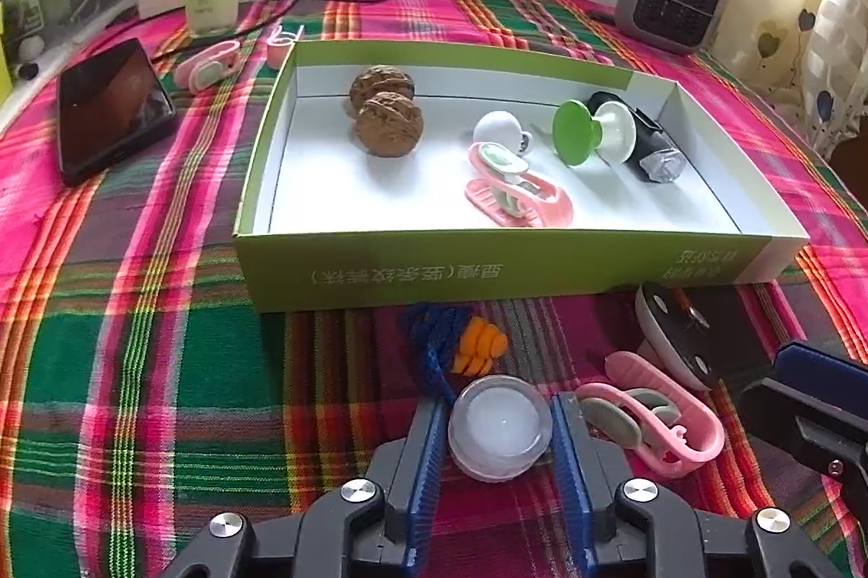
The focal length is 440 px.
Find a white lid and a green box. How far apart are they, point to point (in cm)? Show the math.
White lid: at (498, 422), depth ≈ 11.3 cm
Green box: at (322, 234), depth ≈ 11.2 cm
Difference across the image ≈ 6.9 cm
Depth difference = 11.3 - 11.2 = 0.1 cm
Total distance = sqrt(difference across the image^2 + depth difference^2) = sqrt(6.9^2 + 0.1^2) = 6.9 cm
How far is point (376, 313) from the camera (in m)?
0.145
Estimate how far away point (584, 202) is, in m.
0.205
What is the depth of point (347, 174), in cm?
18.1
